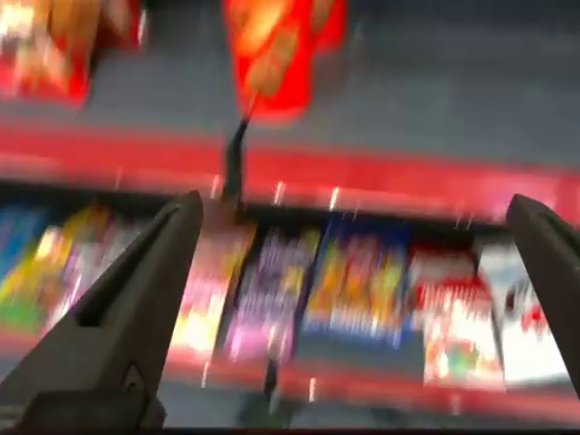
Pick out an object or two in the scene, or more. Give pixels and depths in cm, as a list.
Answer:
- red chip can (274, 54): 30.8 cm
- red shelf lip (427, 192): 30.3 cm

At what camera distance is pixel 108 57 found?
1.505ft

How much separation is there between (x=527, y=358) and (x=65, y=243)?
0.850 meters

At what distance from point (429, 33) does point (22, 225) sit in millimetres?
868

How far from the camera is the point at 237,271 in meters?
0.707

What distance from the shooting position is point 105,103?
0.385 meters

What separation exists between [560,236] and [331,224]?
0.659 m

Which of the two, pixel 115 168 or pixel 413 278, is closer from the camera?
pixel 115 168

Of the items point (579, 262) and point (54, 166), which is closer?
point (579, 262)

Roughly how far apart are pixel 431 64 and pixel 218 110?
23.5 centimetres

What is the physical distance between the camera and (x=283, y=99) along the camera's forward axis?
33.5 cm

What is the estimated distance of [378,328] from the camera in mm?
611

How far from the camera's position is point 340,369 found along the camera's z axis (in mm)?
602

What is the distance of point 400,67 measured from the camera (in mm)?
413

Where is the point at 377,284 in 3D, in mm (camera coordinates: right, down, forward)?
(152, 116, 666)

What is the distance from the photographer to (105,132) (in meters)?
0.350

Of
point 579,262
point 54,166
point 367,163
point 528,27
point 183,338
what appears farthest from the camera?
point 183,338

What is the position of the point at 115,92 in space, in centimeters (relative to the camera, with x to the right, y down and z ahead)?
(-16.7, -12.1, 39.9)
